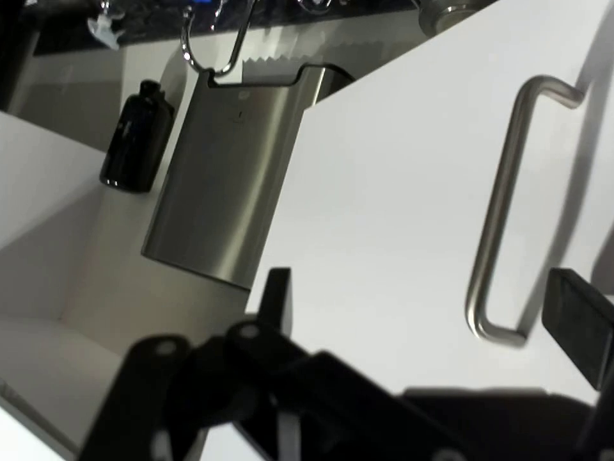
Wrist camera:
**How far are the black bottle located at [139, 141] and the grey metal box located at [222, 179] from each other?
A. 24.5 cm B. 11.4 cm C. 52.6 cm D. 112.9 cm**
C.

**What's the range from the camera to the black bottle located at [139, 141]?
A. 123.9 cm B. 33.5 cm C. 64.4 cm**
A.

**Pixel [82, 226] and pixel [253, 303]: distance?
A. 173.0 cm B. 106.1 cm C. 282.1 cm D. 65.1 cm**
B.

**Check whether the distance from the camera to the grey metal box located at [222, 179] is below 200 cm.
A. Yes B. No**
A.

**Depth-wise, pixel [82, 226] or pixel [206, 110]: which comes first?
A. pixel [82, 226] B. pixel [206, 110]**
B.

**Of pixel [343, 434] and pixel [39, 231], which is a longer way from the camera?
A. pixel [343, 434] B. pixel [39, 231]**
B.

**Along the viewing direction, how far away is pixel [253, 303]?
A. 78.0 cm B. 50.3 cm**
B.

